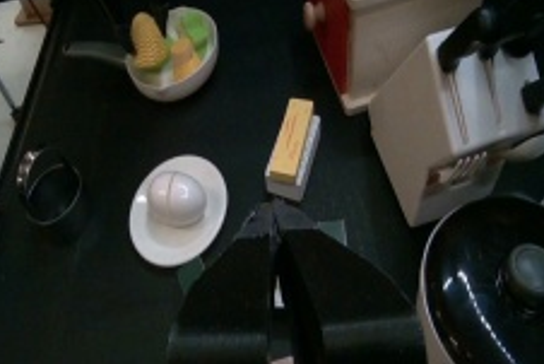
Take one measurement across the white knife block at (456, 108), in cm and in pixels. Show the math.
Physical span ≈ 12.3 cm
Endpoints: (427, 36), (490, 188)
Span in pixels = √((490 - 427)² + (188 - 36)²) = 165 px
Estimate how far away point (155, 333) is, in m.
0.304
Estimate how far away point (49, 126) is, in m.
0.454
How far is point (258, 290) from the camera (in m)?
0.087
